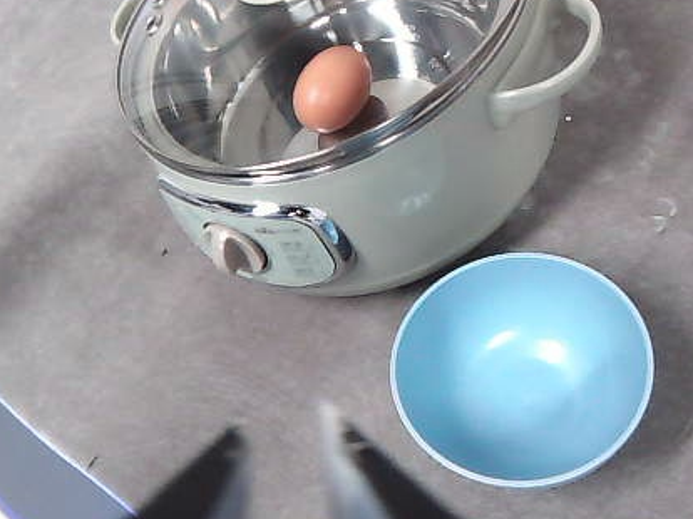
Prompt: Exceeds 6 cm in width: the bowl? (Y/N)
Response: Y.

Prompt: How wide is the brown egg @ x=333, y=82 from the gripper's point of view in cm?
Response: 5.5 cm.

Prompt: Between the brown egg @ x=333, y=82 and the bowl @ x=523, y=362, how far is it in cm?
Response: 19.7 cm.

